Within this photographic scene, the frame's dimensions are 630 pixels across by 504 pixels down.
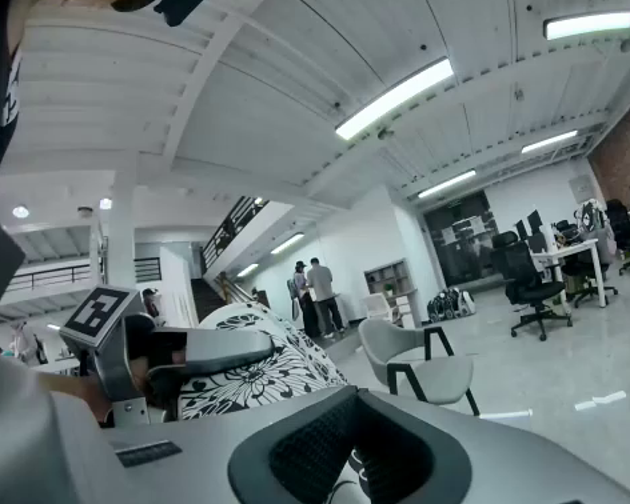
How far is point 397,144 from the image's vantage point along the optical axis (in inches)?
105.31

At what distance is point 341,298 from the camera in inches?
163.39

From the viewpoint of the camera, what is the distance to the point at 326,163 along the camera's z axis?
2.89 m

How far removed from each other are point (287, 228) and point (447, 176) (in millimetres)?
3662

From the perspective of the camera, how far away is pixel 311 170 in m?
2.98

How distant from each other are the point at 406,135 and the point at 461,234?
3087mm

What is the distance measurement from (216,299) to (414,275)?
5.31m

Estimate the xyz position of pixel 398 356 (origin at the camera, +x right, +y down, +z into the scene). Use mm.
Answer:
(994, 1289, 2111)

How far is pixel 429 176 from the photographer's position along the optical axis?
3.66 meters

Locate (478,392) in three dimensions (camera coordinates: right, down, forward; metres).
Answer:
(1.108, 0.974, 0.892)

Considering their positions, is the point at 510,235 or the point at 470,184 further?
the point at 470,184

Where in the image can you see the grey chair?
(419,368)

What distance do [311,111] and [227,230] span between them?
4.54 meters

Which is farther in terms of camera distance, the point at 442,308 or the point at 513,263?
the point at 442,308

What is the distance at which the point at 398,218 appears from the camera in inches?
136.46

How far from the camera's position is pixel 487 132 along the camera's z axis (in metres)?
2.37

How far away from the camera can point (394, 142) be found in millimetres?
2617

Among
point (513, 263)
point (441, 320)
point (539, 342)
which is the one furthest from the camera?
point (441, 320)

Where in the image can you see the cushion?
[254,371]
